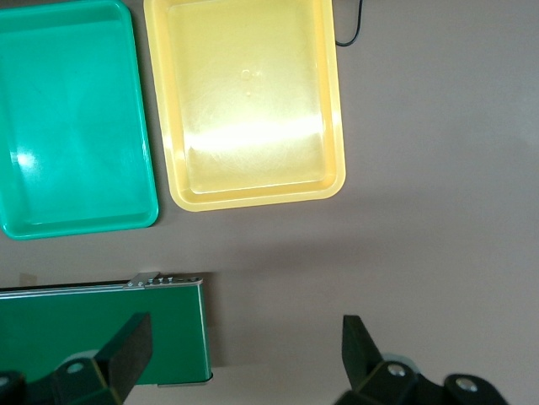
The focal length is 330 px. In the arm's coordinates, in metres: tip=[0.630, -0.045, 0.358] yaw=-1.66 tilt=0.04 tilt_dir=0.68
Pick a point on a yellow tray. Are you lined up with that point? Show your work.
Yellow tray: at (246, 67)
Going straight down, the gripper lands at: (268, 221)
Gap right in the picture ≈ -0.030 m
Gap up in the picture ≈ 0.236 m
Picture right, in the arm's axes = (cos(yaw), sin(yaw)) = (cos(-1.66), sin(-1.66)) = (-0.089, -0.996)
Picture up, in the arm's axes = (-sin(yaw), cos(yaw)) = (0.996, -0.089)
Move = gap right × picture right + gap up × picture up = -0.030 × (-0.089, -0.996) + 0.236 × (0.996, -0.089) = (0.238, 0.009) m
New position = tip + move = (0.630, -0.045) + (0.238, 0.009) = (0.868, -0.036) m
Distance to move = √(0.238² + 0.009²) = 0.238 m
Lined up (within 0.02 m)? 0.238 ≥ 0.02, so no
